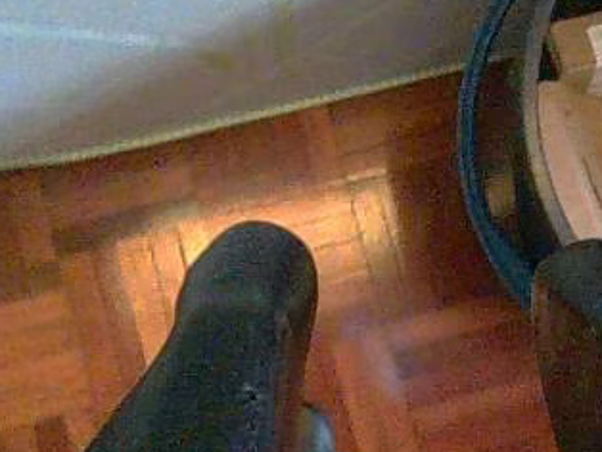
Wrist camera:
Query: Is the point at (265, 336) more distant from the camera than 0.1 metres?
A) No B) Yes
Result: A
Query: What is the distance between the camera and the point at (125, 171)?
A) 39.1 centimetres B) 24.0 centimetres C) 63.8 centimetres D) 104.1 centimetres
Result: C
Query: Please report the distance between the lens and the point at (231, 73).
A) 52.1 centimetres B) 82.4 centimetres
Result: A
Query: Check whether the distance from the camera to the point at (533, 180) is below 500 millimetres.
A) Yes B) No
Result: A
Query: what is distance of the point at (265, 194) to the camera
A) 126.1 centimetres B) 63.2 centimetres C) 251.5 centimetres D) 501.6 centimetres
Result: B
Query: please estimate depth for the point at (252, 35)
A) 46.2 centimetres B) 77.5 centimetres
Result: A
